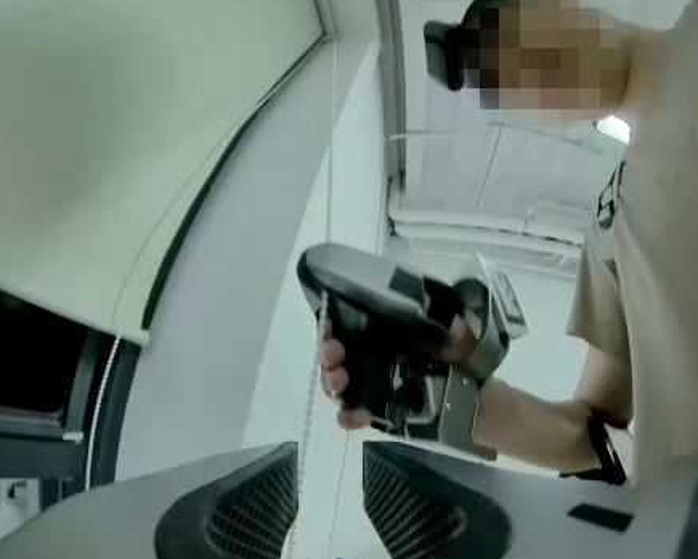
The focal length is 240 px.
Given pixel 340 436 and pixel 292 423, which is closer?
pixel 292 423

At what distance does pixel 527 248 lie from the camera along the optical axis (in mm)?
1815

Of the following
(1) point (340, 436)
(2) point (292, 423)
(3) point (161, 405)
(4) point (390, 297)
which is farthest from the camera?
(1) point (340, 436)

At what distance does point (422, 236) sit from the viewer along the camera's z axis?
1.983 meters

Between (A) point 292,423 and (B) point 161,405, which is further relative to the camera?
(A) point 292,423

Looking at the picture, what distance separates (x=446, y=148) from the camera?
169.7cm

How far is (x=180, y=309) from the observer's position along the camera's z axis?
32.8 cm

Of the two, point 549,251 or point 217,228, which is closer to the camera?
point 217,228

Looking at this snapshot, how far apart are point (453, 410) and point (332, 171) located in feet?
1.519

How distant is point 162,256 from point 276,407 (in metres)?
0.303

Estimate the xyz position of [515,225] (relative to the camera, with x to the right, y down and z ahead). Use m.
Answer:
(1.218, -0.433, 1.634)

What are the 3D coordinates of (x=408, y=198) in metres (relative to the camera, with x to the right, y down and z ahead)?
(0.472, -0.655, 1.938)

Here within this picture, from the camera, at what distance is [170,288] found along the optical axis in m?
0.352

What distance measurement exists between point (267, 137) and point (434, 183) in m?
1.811

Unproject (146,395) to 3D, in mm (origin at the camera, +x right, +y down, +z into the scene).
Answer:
(-304, 161, 267)

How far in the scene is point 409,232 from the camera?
6.529 ft

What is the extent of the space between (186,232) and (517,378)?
86.17 inches

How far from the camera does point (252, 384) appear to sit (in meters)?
0.251

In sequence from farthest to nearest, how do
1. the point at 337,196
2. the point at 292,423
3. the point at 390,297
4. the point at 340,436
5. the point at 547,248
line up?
the point at 547,248, the point at 340,436, the point at 337,196, the point at 292,423, the point at 390,297

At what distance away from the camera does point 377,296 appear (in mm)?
143

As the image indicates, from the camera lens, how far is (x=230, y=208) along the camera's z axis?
41.2 cm

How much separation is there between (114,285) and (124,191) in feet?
0.434

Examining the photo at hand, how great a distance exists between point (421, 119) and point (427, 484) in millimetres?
1716
